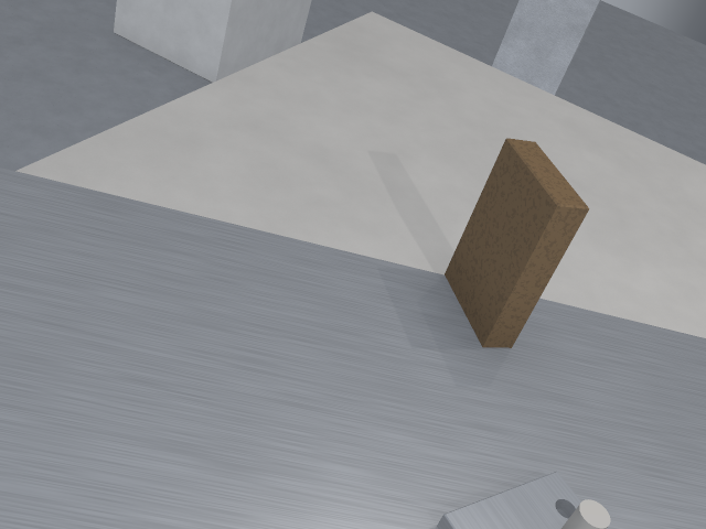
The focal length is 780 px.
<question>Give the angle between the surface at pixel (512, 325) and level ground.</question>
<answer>Approximately 90°.</answer>
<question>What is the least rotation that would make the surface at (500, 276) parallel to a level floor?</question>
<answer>Approximately 90°.</answer>
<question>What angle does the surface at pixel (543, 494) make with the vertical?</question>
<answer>Approximately 90°.</answer>
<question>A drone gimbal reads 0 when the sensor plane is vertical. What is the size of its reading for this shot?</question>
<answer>Approximately 35°.</answer>
